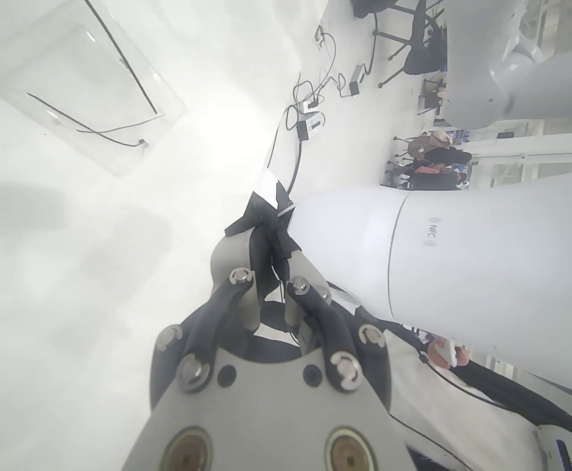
[request] What distance is there between the spot at pixel [90, 247] and the spot at pixel [418, 184]? Use cm.
[reply] Approximately 400.0 cm.
[request] What distance is there between the spot at pixel [365, 200] and the spot at pixel [203, 116]? Use cm.
[reply] Approximately 27.1 cm.
[request] What distance is there between the spot at pixel [111, 61] and the spot at pixel [431, 263]? Use cm.
[reply] Approximately 40.2 cm.
[request] Estimate depth: the spot at pixel [111, 61]. Use cm.
[reply] Approximately 19.1 cm.
[request] How far away does the spot at pixel [365, 200] sit from the point where this was shot? Use cm.
[reply] Approximately 32.8 cm.
[request] Compute the depth of the spot at pixel [90, 247] in camera coordinates. Use cm.
[reply] Approximately 20.2 cm.
[request] Camera-to-spot at pixel [167, 94] range? Use cm.
[reply] Approximately 23.0 cm.
